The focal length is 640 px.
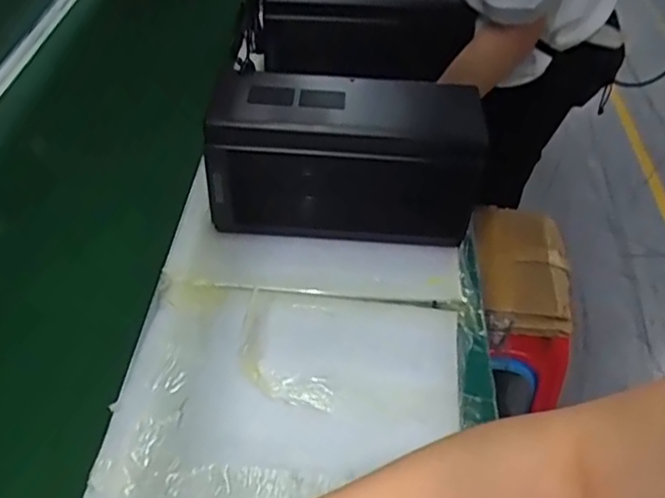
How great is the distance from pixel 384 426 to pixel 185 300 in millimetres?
292

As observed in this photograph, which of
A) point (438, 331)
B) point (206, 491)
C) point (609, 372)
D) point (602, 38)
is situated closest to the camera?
point (206, 491)

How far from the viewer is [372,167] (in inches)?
31.04

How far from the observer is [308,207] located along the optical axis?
847 mm

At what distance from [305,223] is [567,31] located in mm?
495

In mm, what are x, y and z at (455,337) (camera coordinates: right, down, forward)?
(155, 111, 803)

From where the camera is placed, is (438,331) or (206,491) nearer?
(206,491)

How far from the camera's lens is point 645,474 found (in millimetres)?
292

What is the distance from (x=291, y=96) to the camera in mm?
819

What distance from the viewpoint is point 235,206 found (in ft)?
2.80

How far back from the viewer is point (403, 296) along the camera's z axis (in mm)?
845

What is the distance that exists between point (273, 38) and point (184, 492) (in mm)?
736

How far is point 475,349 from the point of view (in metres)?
0.79

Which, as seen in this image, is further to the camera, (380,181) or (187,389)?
(380,181)

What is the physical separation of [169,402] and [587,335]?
4.031 feet

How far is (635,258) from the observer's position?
184.6 cm

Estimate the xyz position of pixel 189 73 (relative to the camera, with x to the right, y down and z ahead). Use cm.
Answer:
(-29.0, -35.7, 129.6)

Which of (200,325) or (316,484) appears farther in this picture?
(200,325)

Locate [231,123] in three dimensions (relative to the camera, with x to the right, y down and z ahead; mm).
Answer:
(-125, -155, 790)

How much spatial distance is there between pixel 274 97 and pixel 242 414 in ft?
1.28

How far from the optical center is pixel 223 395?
2.404ft

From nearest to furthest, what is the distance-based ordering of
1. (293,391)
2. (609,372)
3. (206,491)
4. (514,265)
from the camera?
1. (206,491)
2. (293,391)
3. (514,265)
4. (609,372)

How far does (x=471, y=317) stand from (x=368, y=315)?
136 mm
